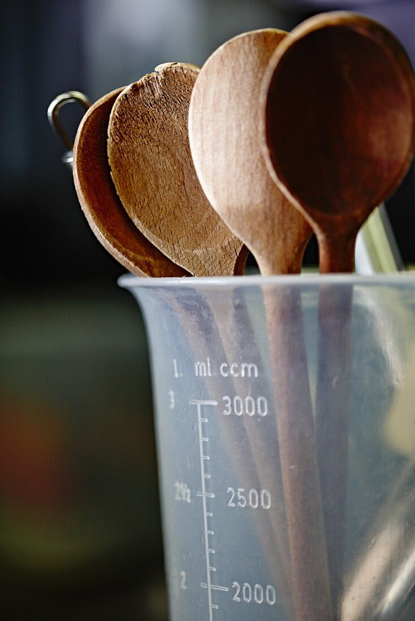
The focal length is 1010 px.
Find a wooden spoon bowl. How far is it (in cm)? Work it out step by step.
Location: (167, 174)
Opposite edges: (135, 83), (203, 275)
Apparent size = √((203 - 135)² + (275 - 83)²) = 204 px
Physical size ≈ 7.6 cm
Distance = focal length × physical size / apparent size = 1010 × 7.6 / 204 = 37.6 cm
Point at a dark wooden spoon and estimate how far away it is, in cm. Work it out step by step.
Location: (109, 200)
Opposite edges: (82, 118), (141, 274)
Apparent size = √((141 - 82)² + (274 - 118)²) = 167 px
Physical size ≈ 6.3 cm
Distance = focal length × physical size / apparent size = 1010 × 6.3 / 167 = 38.1 cm
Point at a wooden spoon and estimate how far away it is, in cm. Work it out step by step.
Location: (242, 153)
Opposite edges: (220, 47), (268, 272)
Apparent size = √((268 - 220)² + (272 - 47)²) = 230 px
Physical size ≈ 7.6 cm
Distance = focal length × physical size / apparent size = 1010 × 7.6 / 230 = 33.4 cm
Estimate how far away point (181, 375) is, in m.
0.37
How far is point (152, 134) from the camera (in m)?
0.38
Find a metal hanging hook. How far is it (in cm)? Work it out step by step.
Location: (56, 119)
Opposite edges: (63, 161), (68, 91)
Apparent size = √((68 - 63)² + (161 - 91)²) = 70 px
Physical size ≈ 3.1 cm
Distance = focal length × physical size / apparent size = 1010 × 3.1 / 70 = 44.7 cm
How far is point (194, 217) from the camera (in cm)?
37.9
